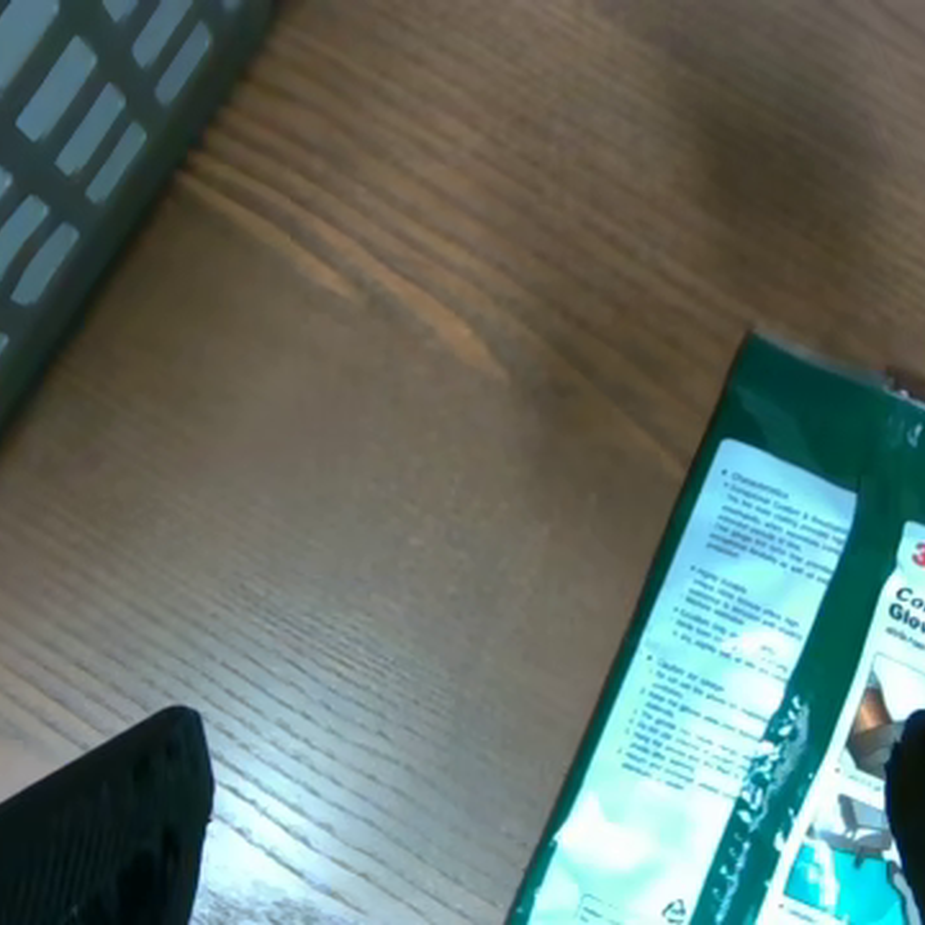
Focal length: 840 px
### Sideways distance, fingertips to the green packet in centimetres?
right 11.3

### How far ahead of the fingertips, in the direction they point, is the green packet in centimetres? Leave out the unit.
17.4

